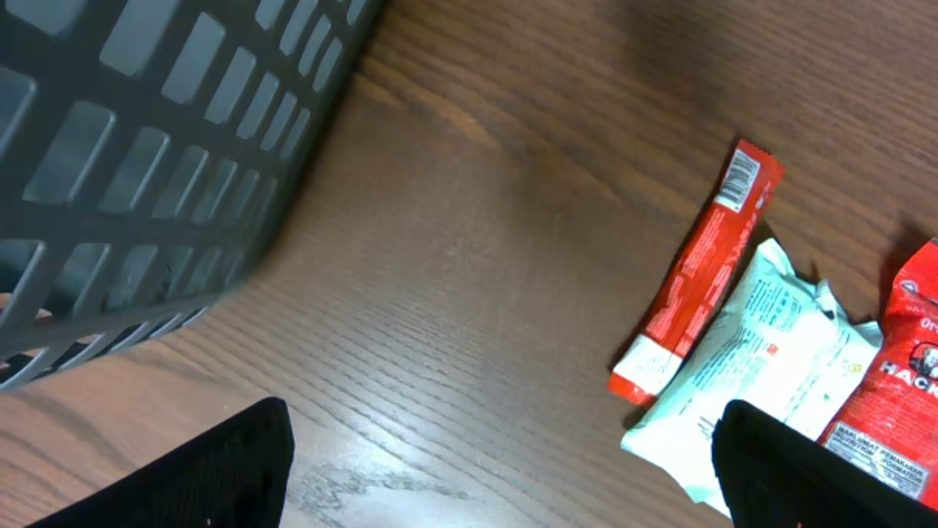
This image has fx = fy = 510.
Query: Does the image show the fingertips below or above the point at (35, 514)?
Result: above
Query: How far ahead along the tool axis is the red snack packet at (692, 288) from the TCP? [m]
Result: 0.162 m
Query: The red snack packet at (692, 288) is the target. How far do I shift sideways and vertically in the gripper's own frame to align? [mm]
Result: 104 mm right, 65 mm down
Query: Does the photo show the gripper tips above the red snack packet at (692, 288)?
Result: no
